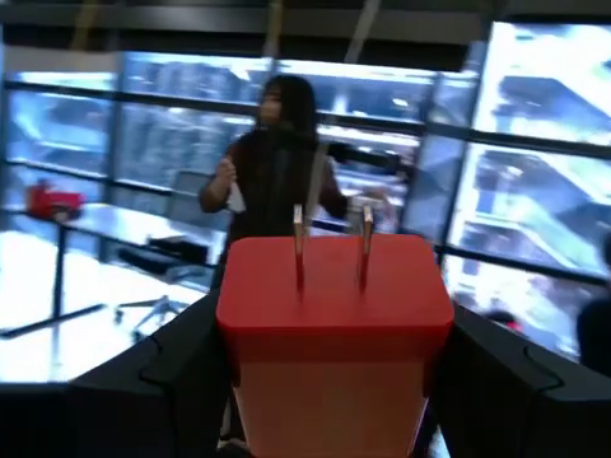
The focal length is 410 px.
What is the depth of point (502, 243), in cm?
292.7
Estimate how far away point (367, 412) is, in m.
0.096
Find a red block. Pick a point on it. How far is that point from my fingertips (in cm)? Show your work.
Where the fingertips would meet: at (323, 305), depth ~ 11.0 cm
Red block: at (334, 337), depth ~ 8.0 cm
Ahead = object depth - fingertip depth = 8.0 - 11.0 = -3.0 cm
Right of the fingertips ~ -0.1 cm
Down from the fingertips ~ 0.1 cm
Total distance = sqrt(ahead**2 + right**2 + down**2) = sqrt((-3.0)**2 + (-0.1)**2 + 0.1**2) = 3.0 cm
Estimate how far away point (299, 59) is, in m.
3.151
